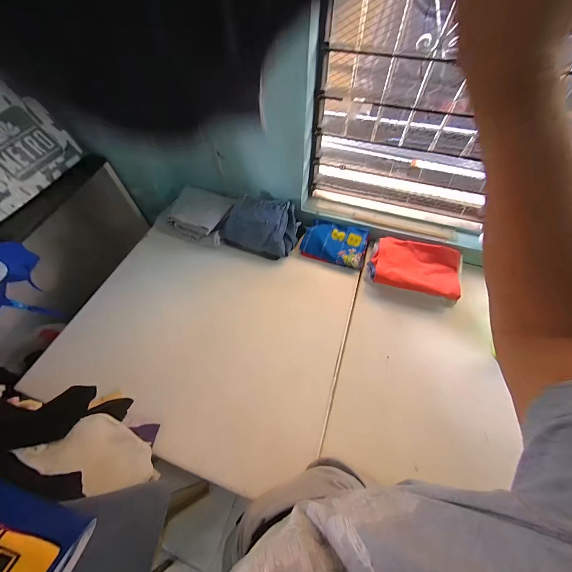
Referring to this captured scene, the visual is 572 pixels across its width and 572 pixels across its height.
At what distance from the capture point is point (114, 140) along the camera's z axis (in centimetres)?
81.8

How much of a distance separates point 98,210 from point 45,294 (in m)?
0.372

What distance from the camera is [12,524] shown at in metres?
0.315

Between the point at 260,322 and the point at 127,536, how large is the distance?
22.92 inches

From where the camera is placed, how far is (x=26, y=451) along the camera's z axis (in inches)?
15.48

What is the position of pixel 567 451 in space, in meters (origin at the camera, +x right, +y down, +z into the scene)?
(0.187, 0.110, 0.165)

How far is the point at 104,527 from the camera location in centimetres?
44.8

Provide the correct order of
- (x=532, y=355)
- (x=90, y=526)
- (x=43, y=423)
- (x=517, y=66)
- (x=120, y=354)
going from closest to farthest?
(x=517, y=66), (x=532, y=355), (x=90, y=526), (x=43, y=423), (x=120, y=354)

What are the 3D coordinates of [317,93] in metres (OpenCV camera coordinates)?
(0.081, -0.495, 0.636)

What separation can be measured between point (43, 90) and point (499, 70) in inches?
40.21

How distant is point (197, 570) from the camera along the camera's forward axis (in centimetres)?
97.5

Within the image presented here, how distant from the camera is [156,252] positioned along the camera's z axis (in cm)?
87.2

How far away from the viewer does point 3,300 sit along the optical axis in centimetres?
65.0

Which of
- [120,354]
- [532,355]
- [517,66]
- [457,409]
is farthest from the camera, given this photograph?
[120,354]

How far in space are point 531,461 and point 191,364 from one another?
78.0 centimetres

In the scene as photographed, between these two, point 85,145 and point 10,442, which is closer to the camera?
point 10,442

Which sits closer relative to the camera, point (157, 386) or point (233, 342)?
point (157, 386)

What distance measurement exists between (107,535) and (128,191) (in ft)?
3.249

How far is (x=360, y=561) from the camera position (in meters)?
0.209

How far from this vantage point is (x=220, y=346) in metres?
0.843

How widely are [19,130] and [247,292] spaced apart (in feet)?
2.497

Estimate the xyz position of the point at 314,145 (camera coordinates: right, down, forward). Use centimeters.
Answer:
(8.9, -43.3, 76.2)

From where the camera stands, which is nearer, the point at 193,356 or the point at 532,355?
the point at 532,355
